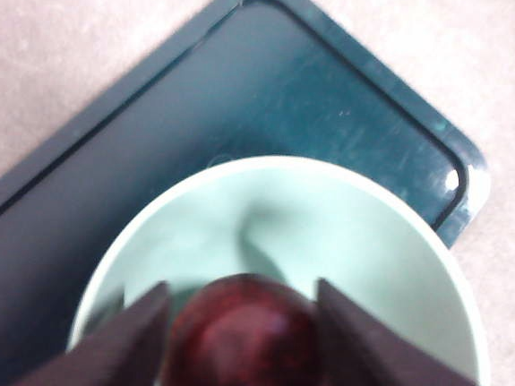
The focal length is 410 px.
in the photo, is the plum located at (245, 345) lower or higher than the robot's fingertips Lower
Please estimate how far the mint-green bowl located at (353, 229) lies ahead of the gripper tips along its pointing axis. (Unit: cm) 2.3cm
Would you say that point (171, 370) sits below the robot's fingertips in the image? Yes
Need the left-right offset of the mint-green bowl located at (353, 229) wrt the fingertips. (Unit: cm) Right: 3.7cm
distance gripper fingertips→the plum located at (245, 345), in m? 0.023m
